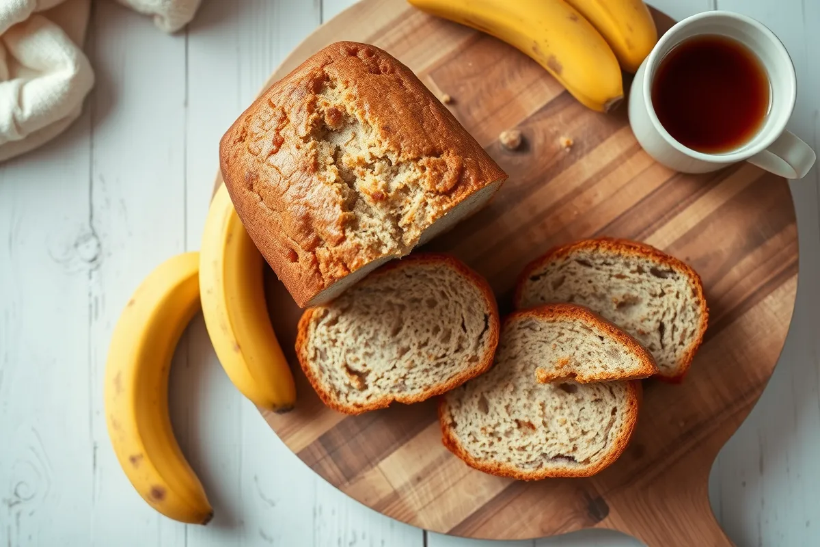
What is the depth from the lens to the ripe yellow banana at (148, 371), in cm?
64.7
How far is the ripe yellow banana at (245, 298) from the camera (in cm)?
62.9
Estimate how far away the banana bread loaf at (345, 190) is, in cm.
57.4
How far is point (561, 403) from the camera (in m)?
0.630
